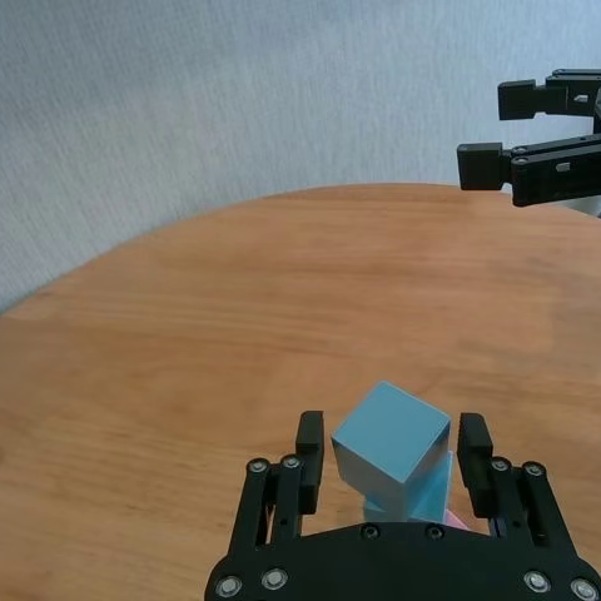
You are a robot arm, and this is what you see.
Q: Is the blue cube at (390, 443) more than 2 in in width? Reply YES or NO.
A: NO
